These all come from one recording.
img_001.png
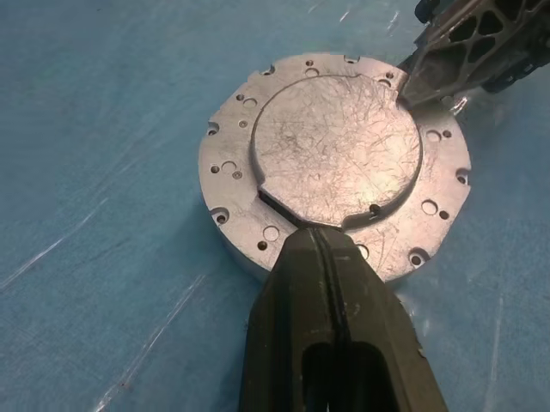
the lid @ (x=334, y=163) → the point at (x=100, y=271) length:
3.8 inches.
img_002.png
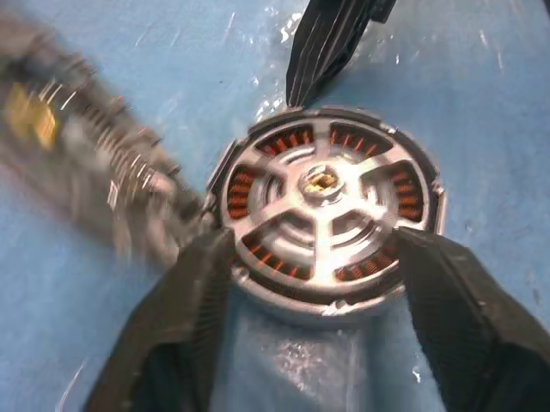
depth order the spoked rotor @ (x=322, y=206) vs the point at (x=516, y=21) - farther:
The point at (x=516, y=21).
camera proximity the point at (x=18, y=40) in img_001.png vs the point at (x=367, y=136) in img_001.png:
The point at (x=367, y=136) in img_001.png.
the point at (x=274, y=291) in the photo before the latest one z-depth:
2.8 inches.
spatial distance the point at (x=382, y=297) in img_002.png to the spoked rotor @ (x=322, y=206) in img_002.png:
1.5 inches.
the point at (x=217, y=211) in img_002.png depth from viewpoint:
5.1 inches.
